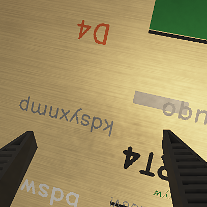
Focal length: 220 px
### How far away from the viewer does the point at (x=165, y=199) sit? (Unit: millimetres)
192

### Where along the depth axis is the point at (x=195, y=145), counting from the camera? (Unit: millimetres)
184

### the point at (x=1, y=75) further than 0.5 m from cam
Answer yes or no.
No

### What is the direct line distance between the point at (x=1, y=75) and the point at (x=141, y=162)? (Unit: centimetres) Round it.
16

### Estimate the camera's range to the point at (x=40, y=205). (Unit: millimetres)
220

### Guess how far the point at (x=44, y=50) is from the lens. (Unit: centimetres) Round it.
21

